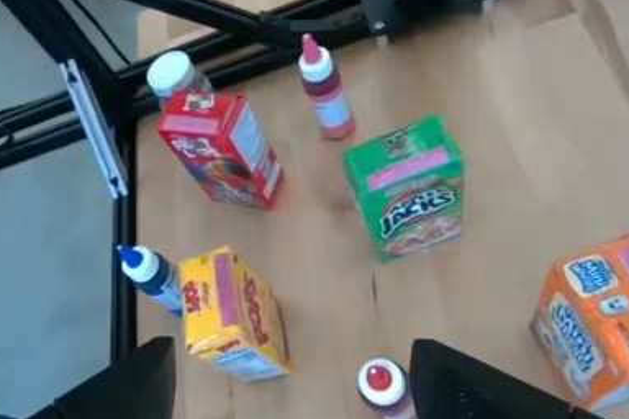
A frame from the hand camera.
Estimate the camera's range to the orange carton near column 606, row 321.
Answer:
It's about 0.275 m away.
Estimate how much forward motion is left before the fingertips draw level with the small red-capped bottle near column 387, row 391.
Answer:
Estimated 0.185 m.
Give the horizontal offset in the image from the fingertips to the orange carton near column 606, row 321.
Answer:
Best guess: 0.176 m to the right.
In this wrist-cam shot, is the small red-capped bottle near column 387, row 391 on the left or the right side of the fingers?
Answer:
Easy: right.
